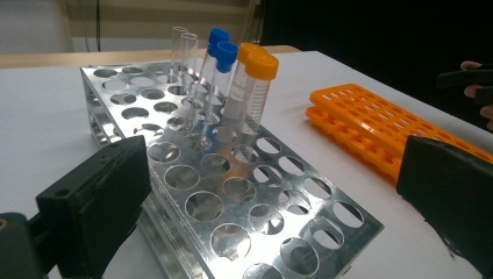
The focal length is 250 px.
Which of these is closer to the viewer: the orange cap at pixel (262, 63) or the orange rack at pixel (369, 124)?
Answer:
That's the orange cap.
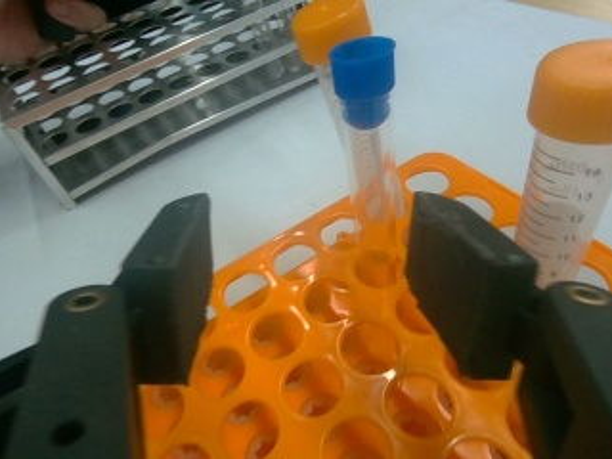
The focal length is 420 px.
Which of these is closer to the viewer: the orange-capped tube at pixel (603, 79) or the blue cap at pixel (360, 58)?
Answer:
That's the orange-capped tube.
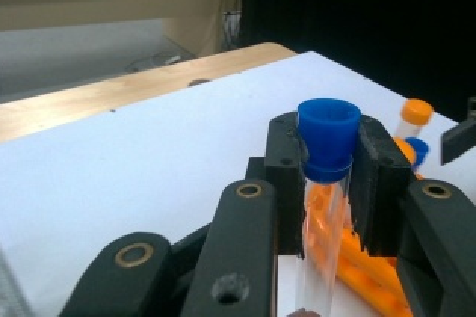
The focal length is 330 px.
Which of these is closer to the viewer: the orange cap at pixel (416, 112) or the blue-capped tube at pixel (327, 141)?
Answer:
That's the blue-capped tube.
